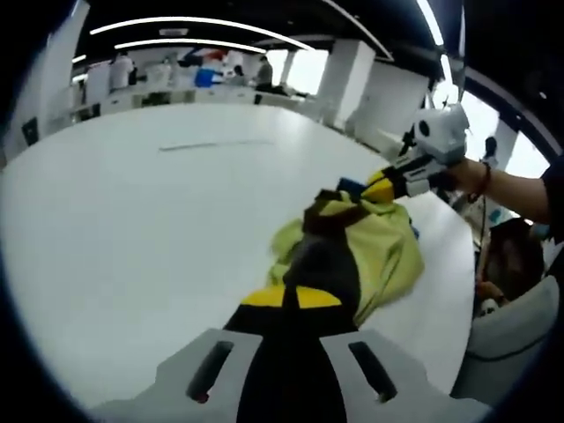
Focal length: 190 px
Would the spot at pixel column 384, row 182 be more than 16 in from the camera in this shot?
no
Would the spot at pixel column 266, row 294 be more than 9 in from the camera in this shot?
no
Which has the larger depth value, the spot at pixel column 406, row 79 or the spot at pixel column 211, row 122?
The spot at pixel column 406, row 79 sits farther back.
So which is further, the spot at pixel column 190, row 140 or the spot at pixel column 263, row 304?
The spot at pixel column 190, row 140 is the farther one.
Work out how far the spot at pixel column 184, row 315 is from the camera's viewpoint.
It's 4.3 in away.
What is the direct line distance between the spot at pixel column 266, row 294 and the spot at pixel column 190, row 140?
Estimated: 15.3 in.
Now find how far the spot at pixel column 406, row 79 is from the spot at pixel column 211, row 122.
Somewhere around 204.1 in.
